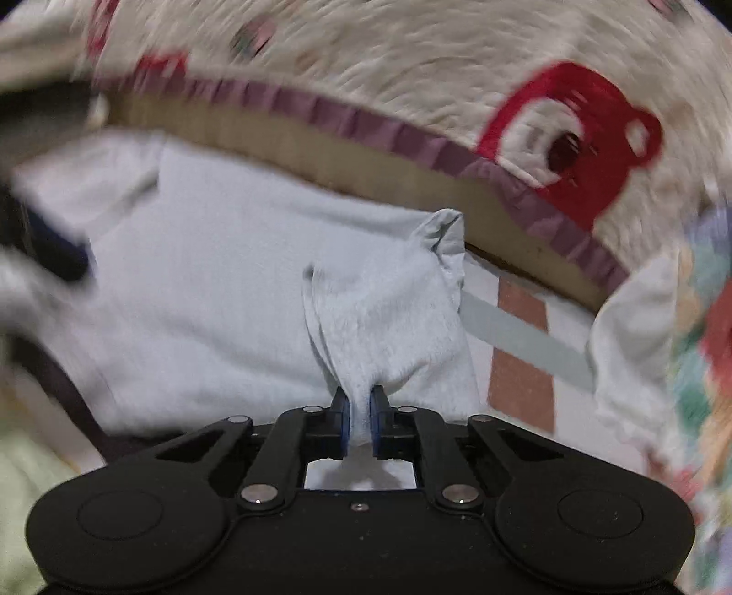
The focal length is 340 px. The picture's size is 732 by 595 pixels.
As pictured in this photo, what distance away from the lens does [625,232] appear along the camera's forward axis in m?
0.31

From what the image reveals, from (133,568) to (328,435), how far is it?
0.214ft

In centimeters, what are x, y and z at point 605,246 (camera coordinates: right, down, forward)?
(30.4, -8.6, 33.2)

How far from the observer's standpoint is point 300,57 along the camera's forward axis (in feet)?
1.11

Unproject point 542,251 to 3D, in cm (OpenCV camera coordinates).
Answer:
(22.5, -8.0, 37.0)

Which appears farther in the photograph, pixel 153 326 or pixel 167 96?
pixel 167 96

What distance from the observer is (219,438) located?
0.08 meters

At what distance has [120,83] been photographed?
43.2cm

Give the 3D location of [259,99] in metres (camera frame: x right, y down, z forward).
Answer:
(-0.134, -0.297, 0.385)

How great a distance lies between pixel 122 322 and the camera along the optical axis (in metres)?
0.20

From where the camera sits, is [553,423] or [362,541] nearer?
[362,541]

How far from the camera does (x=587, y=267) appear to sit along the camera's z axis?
1.160 feet

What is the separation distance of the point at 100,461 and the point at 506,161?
409mm

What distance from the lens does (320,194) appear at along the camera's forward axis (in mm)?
413

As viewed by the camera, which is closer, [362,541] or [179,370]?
[362,541]

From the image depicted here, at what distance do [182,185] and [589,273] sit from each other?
1.694 ft

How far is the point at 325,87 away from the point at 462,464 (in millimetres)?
430

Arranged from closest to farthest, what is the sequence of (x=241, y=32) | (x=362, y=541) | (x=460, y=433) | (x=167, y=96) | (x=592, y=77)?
(x=362, y=541) → (x=460, y=433) → (x=592, y=77) → (x=241, y=32) → (x=167, y=96)

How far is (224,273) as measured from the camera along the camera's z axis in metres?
0.27

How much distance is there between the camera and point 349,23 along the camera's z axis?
29.4cm

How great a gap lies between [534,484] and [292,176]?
475 mm

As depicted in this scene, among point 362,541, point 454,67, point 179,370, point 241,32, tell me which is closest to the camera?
point 362,541

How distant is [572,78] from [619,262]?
225 millimetres
